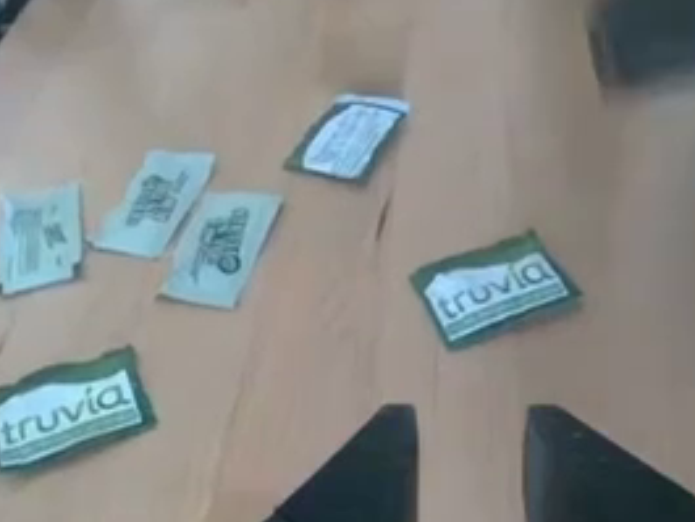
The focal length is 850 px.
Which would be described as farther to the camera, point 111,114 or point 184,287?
point 111,114

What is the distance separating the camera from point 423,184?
353mm

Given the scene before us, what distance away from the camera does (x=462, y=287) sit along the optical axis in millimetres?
305

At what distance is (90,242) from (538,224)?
0.181 metres

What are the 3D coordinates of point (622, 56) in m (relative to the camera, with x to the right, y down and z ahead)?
(0.051, -0.038, 0.157)

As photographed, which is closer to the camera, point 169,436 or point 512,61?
point 169,436

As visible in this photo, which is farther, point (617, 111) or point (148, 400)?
point (617, 111)

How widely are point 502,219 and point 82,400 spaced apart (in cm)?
16.8

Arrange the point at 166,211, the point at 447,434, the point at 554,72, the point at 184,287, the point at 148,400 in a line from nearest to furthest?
1. the point at 447,434
2. the point at 148,400
3. the point at 184,287
4. the point at 166,211
5. the point at 554,72

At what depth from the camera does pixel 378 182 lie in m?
0.358

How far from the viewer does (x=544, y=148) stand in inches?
14.13

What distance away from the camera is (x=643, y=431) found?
25.4cm

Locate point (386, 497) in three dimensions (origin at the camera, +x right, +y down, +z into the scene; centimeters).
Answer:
(0.4, 2.1, 7.6)

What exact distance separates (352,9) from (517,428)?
28.2 cm

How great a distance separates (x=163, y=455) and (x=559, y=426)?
0.203 m

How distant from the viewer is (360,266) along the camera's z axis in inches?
12.76

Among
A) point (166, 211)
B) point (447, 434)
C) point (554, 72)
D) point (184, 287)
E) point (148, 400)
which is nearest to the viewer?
point (447, 434)

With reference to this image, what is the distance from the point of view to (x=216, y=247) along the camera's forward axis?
34.1 centimetres

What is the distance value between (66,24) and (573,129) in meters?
0.299

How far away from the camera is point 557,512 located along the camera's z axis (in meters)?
0.089

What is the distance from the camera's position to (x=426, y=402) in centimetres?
27.4

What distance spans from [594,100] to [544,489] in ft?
1.025

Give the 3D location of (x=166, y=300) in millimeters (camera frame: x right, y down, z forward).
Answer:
(-68, 15, 326)
